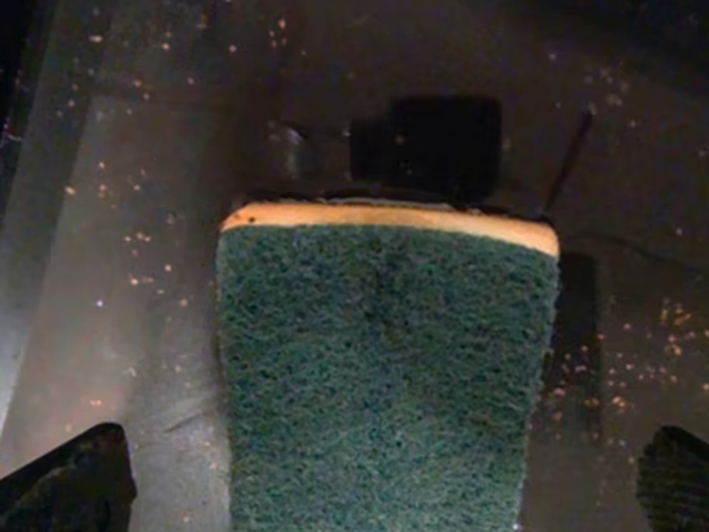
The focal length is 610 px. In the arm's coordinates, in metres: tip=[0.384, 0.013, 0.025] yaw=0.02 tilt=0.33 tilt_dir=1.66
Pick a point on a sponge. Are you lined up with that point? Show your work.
Sponge: pixel (388, 316)
Going straight down, the gripper lands at: (382, 426)
Error right in the image ≈ 0.000 m
Error up in the image ≈ 0.019 m
Image right, in the arm's axes = (cos(yaw), sin(yaw)) = (cos(0.02), sin(0.02)) = (1.000, 0.020)
Image up, in the arm's axes = (-sin(yaw), cos(yaw)) = (-0.020, 1.000)
Move = error right · image right + error up · image up = 0.000 · (1.000, 0.020) + 0.019 · (-0.020, 1.000) = (0.000, 0.019) m
Goal = tip + move = (0.384, 0.013) + (0.000, 0.019) = (0.384, 0.032) m
Distance to move = √(0.000² + 0.019²) = 0.019 m
Lined up (within 0.02 m)? 0.019 < 0.02, so yes
